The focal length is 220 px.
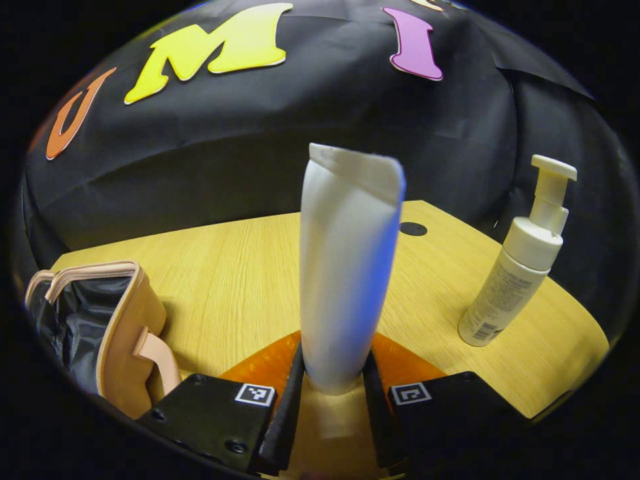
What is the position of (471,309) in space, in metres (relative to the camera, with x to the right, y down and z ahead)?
(0.124, 0.066, 0.134)

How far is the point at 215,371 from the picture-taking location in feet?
0.40

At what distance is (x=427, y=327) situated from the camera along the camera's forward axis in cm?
15.6

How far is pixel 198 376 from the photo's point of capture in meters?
0.06

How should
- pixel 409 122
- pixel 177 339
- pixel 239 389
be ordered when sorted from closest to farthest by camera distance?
pixel 239 389 → pixel 177 339 → pixel 409 122

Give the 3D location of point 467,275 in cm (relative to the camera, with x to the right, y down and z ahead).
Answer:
(18.0, 5.0, 21.2)

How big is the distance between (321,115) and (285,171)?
13.4 cm

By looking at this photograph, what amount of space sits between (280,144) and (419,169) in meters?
0.30

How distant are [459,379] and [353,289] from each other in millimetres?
69

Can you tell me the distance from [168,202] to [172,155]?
0.10 m

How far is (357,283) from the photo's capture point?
2.57 inches

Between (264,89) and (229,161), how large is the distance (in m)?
0.16

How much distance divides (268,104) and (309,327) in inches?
14.58

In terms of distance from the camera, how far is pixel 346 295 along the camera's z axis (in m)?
0.07

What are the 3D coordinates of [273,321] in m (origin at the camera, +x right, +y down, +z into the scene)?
(-0.043, 0.084, 0.176)

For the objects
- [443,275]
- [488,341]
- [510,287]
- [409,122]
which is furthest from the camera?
[409,122]

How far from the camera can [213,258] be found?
272 mm

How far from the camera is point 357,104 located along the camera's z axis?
12.15 inches

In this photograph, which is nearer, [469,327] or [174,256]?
[469,327]

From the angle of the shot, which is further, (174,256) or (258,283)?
(174,256)

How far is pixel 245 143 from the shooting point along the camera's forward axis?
1.023 ft

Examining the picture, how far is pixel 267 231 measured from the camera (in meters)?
0.34

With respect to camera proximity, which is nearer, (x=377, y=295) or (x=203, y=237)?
(x=377, y=295)
